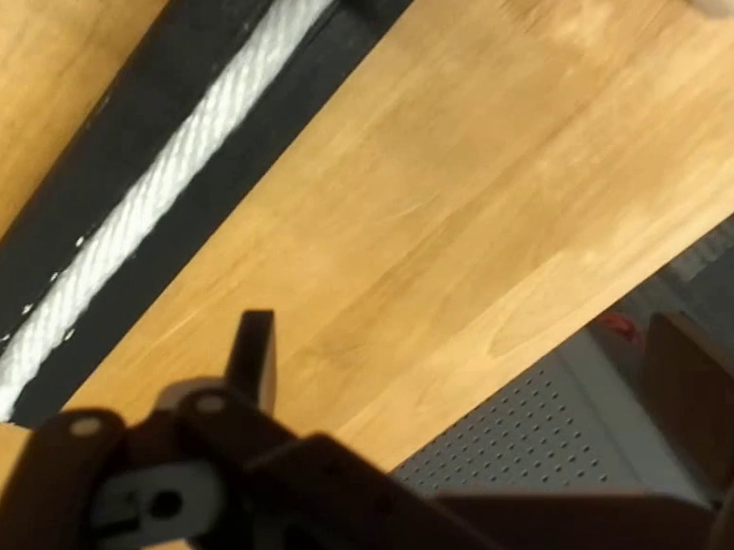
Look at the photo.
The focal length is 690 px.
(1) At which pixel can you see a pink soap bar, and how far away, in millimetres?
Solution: pink soap bar not visible
